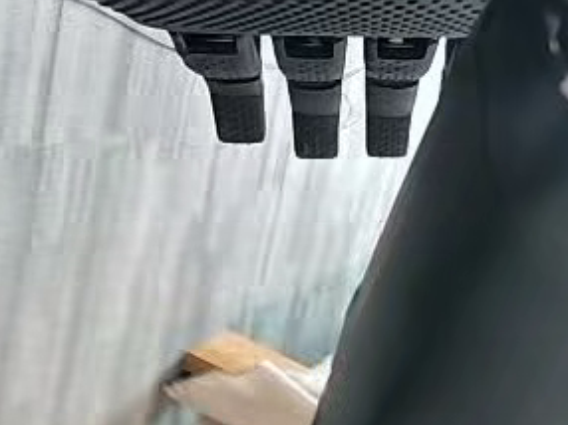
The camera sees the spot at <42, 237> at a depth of 91.5 centimeters.
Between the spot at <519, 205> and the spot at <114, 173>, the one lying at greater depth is the spot at <114, 173>.
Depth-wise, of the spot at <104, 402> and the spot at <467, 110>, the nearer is the spot at <467, 110>.
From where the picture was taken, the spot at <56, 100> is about 84.0 centimeters away.
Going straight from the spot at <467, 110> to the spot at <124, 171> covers 93.1 centimeters.
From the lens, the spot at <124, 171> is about 95.9 centimeters away.
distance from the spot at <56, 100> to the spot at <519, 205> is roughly 85.6 centimeters
